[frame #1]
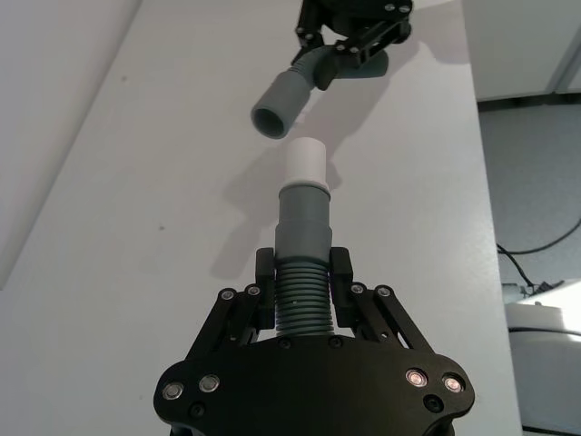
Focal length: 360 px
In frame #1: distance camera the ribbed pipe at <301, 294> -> 14.5 cm.
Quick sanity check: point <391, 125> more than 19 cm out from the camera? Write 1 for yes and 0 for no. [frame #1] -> 1
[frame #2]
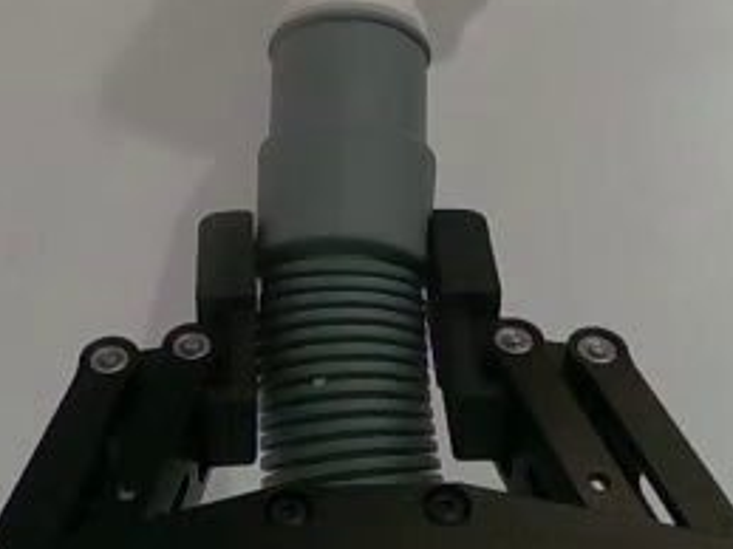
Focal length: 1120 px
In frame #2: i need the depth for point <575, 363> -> 15.6 cm.
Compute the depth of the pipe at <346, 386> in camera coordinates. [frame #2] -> 16.2 cm.
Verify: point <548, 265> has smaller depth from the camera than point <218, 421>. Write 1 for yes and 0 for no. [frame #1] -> 0
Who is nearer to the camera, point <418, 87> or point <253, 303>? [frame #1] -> Point <253, 303>.
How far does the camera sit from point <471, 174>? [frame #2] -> 31.0 cm.
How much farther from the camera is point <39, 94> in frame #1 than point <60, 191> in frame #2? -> 8.8 cm.
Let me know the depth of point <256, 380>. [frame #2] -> 15.8 cm.
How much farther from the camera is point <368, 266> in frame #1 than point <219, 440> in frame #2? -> 14.6 cm.
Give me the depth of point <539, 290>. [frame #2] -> 30.1 cm.
